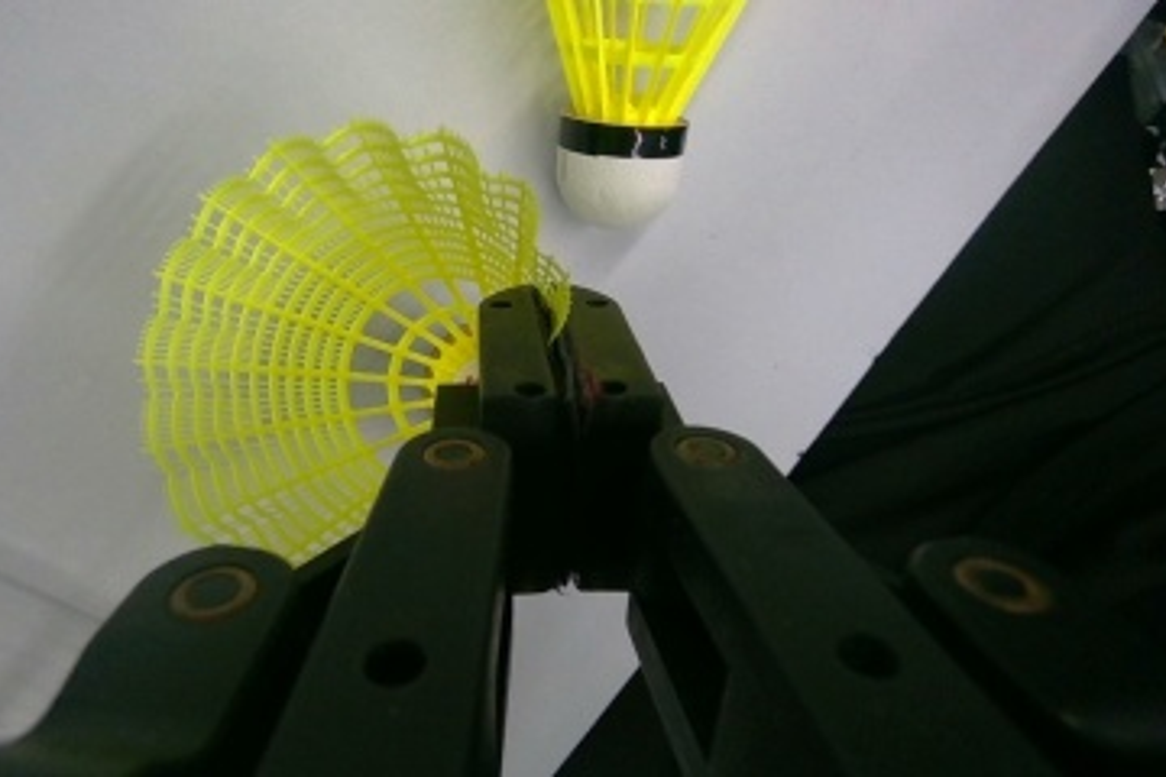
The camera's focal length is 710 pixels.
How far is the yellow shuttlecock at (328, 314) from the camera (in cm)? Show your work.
Real size: about 8.7 cm
Edges: (165, 478), (477, 167)
Size in the image = sqrt((477 - 165)^2 + (478 - 167)^2) = 441 px
Distance from the camera = focal length * real size / size in the image = 710 * 8.7 / 441 = 14.0 cm
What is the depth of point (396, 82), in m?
0.144
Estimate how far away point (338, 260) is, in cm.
14.2
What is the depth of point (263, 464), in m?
0.143
